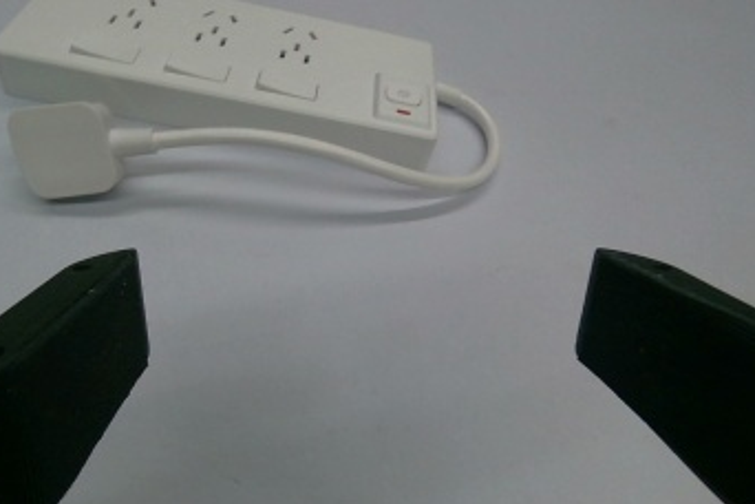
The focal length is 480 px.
Determine whether the plug located at (69, 149) is narrower than 5.8 cm. (yes/no) yes
Roughly how long would you say the plug located at (69, 149) is? approximately 5.2 cm
What is the distance between the camera and the plug located at (69, 149)? approximately 18.9 cm
